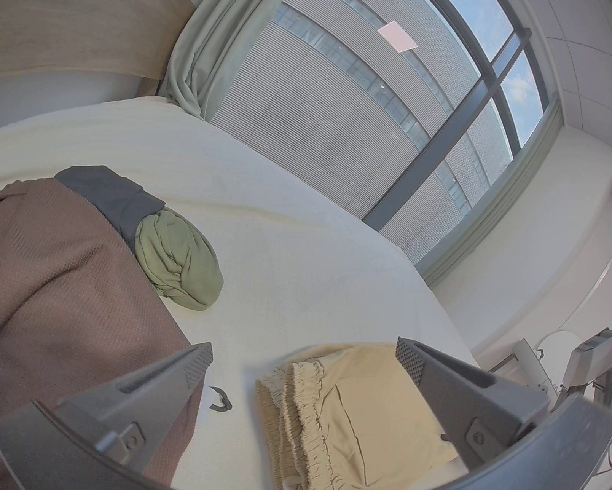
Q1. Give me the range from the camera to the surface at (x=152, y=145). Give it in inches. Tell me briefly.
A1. The surface at (x=152, y=145) appears at a camera distance of 13.8 inches.

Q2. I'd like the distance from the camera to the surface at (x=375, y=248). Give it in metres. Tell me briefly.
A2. Along the camera's viewing axis, the surface at (x=375, y=248) is 0.946 metres out.

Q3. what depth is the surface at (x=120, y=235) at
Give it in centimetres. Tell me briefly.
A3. Looking through the camera, the surface at (x=120, y=235) is about 14.8 centimetres away.

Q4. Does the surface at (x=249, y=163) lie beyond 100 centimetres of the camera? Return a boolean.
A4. false

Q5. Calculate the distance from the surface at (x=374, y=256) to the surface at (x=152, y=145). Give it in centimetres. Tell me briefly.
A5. The surface at (x=374, y=256) and the surface at (x=152, y=145) sit about 85.9 centimetres from each other.

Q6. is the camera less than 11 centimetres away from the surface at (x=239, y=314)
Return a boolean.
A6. false

